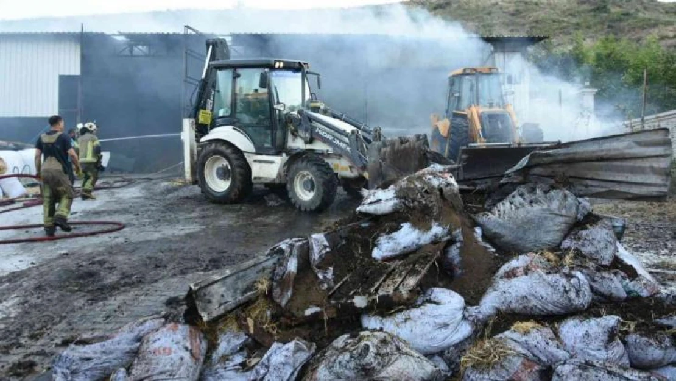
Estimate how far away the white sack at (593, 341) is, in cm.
307.6
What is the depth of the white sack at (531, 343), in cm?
301.8
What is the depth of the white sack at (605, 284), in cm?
353.1
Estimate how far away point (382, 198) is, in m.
4.11
